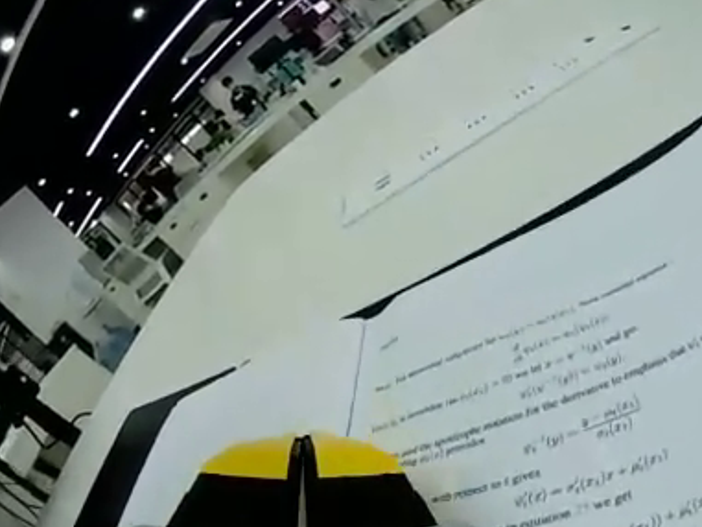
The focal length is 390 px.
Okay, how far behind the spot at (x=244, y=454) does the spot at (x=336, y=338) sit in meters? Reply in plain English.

The spot at (x=336, y=338) is farther by 0.096 m.

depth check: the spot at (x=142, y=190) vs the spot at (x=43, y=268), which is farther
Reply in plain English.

The spot at (x=142, y=190) is farther.

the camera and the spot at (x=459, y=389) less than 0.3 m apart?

yes

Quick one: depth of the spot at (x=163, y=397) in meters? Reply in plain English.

I'd estimate 0.300 m.

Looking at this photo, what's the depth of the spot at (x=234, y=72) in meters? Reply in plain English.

Approximately 5.209 m.

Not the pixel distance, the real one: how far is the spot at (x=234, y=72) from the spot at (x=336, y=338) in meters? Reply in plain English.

About 6.054 m, straight-line.

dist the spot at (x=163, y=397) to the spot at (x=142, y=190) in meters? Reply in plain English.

5.066 m or so.

